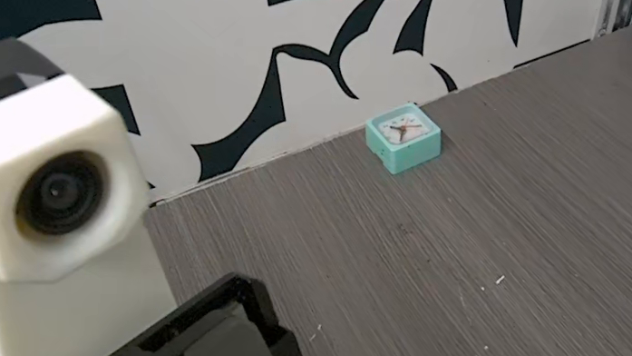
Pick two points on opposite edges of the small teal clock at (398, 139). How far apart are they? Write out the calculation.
Actual span ≈ 6.9 cm
Opposite edges: (374, 150), (435, 124)
Span in the image = √((435 - 374)² + (150 - 124)²) = 66 px
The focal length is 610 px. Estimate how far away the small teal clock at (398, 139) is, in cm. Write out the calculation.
Distance = focal length × actual span / span in the image = 610 × 6.9 / 66 = 63.8 cm
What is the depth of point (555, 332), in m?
0.48
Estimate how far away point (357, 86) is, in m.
0.74
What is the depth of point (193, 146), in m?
0.69
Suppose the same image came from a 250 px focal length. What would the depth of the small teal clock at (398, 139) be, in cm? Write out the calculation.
Distance = focal length × actual span / span in the image = 250 × 6.9 / 66 = 26.1 cm
